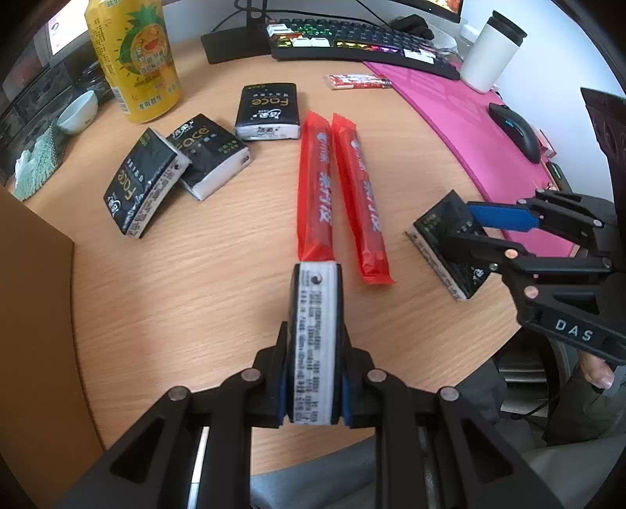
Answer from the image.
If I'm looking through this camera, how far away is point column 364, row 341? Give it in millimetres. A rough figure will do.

Looks like 131 mm.

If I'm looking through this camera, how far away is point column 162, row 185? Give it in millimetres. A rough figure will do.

Looks like 119 mm.

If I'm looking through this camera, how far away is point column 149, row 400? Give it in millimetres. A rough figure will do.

Looks like 104 mm.

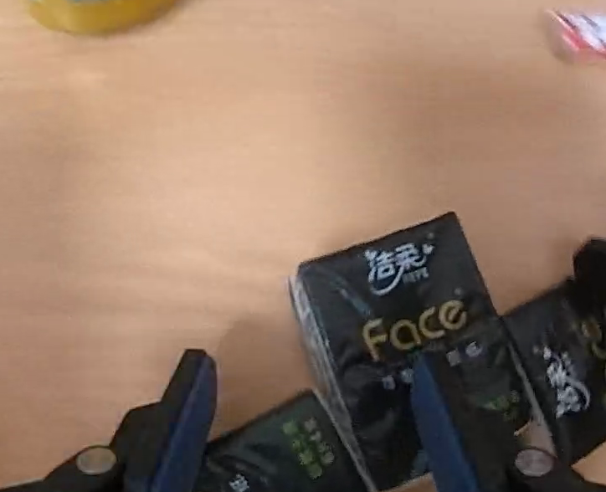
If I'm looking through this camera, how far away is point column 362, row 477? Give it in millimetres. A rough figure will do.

Looks like 109 mm.

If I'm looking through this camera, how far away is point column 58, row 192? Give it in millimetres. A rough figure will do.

Looks like 141 mm.

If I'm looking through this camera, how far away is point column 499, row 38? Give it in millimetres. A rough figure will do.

Looks like 185 mm.

